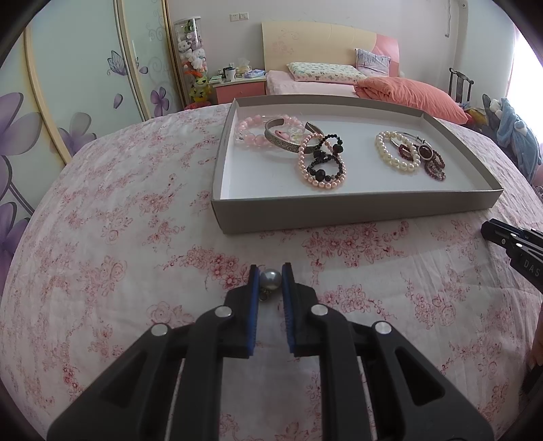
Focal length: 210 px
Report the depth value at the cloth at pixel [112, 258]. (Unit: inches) Close to 5.4 in.
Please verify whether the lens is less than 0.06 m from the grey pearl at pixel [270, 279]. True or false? False
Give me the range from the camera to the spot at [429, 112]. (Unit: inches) Around 32.6 in.
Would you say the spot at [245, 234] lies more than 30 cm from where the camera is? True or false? False
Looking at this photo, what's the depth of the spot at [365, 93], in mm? About 1126 mm from the camera.
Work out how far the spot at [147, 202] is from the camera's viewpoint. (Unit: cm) Somewhere near 17.7 cm.
